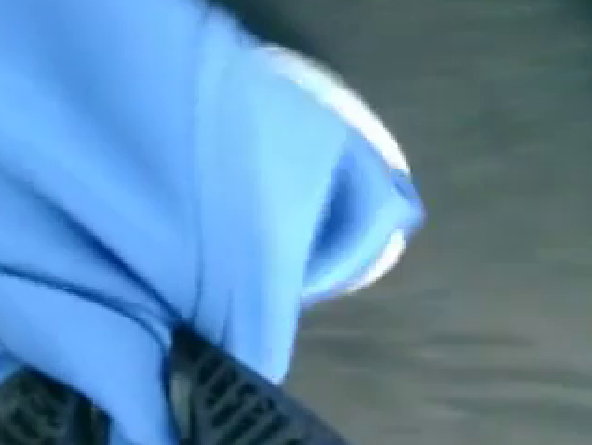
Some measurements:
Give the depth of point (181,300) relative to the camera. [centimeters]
12.5
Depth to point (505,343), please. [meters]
0.172
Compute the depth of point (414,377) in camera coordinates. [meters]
0.172
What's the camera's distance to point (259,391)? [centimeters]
11.3
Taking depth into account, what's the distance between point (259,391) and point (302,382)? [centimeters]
5.7
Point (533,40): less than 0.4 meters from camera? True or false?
True
